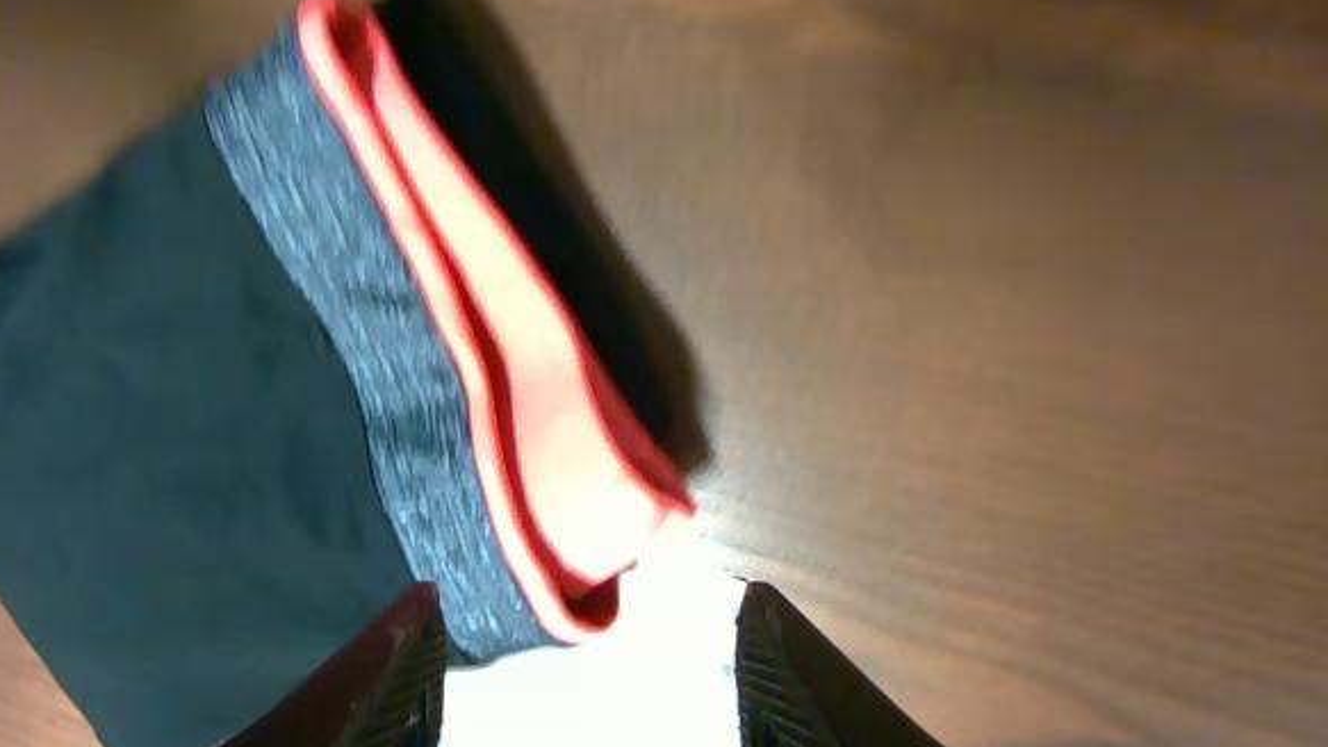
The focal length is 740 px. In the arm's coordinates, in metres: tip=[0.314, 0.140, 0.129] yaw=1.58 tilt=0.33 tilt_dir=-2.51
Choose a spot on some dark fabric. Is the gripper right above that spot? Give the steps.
Dark fabric: at (135, 433)
Going straight down, the gripper lands at: (681, 410)
Offset right in the image: about -0.181 m
Offset up in the image: about -0.013 m
Image right, in the arm's axes = (cos(yaw), sin(yaw)) = (cos(1.58), sin(1.58)) = (-0.009, 1.000)
Image up, in the arm's axes = (-sin(yaw), cos(yaw)) = (-1.000, -0.009)
Move = offset right * image right + offset up * image up = -0.181 * (-0.009, 1.000) + (-0.013) * (-1.000, -0.009) = (0.015, -0.181) m
Target = tip + move = (0.314, 0.140) + (0.015, -0.181) = (0.329, -0.041) m
Distance to move = sqrt(0.015^2 + (-0.181)^2) = 0.182 m
Lined up (within 0.02 m)? 0.182 >= 0.02, so no
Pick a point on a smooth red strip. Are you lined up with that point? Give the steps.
Smooth red strip: at (581, 479)
Going straight down, the gripper lands at: (681, 410)
Offset right in the image: about -0.022 m
Offset up in the image: about -0.011 m
Image right, in the arm's axes = (cos(yaw), sin(yaw)) = (cos(1.58), sin(1.58)) = (-0.009, 1.000)
Image up, in the arm's axes = (-sin(yaw), cos(yaw)) = (-1.000, -0.009)
Move = offset right * image right + offset up * image up = -0.022 * (-0.009, 1.000) + (-0.011) * (-1.000, -0.009) = (0.011, -0.022) m
Target = tip + move = (0.314, 0.140) + (0.011, -0.022) = (0.325, 0.118) m
Distance to move = sqrt(0.011^2 + (-0.022)^2) = 0.025 m
Lined up (within 0.02 m)? 0.025 >= 0.02, so no
